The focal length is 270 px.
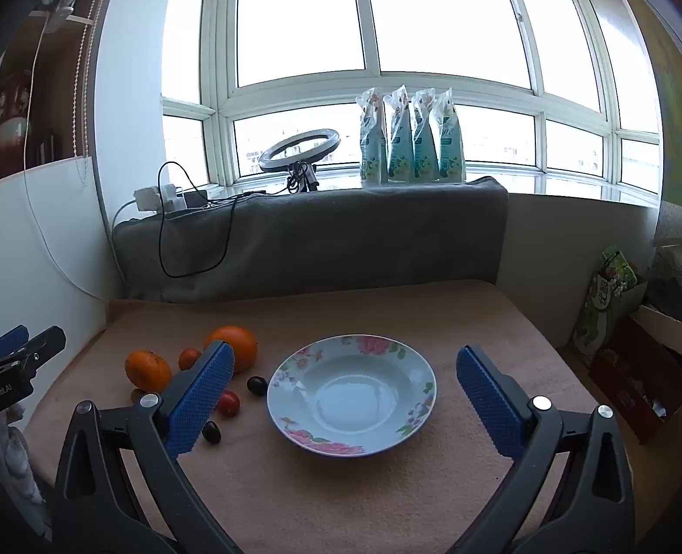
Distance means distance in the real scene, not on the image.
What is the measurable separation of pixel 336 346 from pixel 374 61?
1.168 meters

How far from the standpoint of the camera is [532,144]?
1017 mm

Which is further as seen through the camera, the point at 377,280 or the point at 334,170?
the point at 334,170

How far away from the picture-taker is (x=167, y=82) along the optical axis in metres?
0.647

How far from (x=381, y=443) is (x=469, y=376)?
158 mm

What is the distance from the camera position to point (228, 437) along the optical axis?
0.238 meters

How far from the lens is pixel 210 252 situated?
447 mm

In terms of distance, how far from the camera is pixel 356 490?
0.180 metres

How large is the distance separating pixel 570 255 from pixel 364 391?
1.841 feet

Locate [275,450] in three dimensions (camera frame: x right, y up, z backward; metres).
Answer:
(-0.066, -0.175, -0.225)

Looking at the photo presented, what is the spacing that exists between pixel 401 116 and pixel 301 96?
2.232 ft

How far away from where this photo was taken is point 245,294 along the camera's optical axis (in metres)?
0.470

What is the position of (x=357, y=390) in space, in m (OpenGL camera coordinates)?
(0.019, -0.132, -0.293)

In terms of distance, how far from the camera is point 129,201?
0.513 meters

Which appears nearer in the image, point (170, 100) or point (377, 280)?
point (377, 280)

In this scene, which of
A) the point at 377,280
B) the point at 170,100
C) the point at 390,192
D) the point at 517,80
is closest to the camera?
the point at 390,192

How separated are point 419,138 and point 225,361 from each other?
1.970ft

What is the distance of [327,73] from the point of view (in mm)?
916

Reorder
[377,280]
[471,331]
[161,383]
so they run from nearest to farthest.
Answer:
[161,383]
[471,331]
[377,280]

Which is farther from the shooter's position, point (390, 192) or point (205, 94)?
point (205, 94)

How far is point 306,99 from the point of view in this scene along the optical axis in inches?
38.07

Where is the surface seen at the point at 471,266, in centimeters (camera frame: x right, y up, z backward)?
(24.6, 1.8, -46.7)

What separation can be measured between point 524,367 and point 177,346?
0.525 meters
